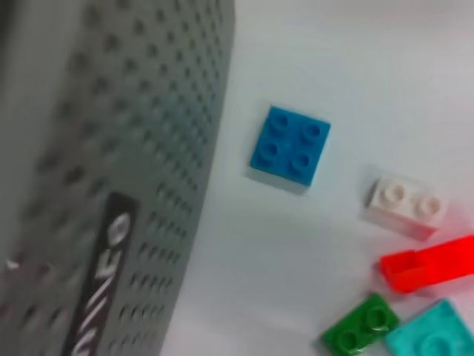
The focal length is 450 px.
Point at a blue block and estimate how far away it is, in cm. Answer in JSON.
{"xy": [289, 146], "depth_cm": 21.6}
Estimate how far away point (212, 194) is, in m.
0.226
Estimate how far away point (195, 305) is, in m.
0.215
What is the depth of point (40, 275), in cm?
9.0
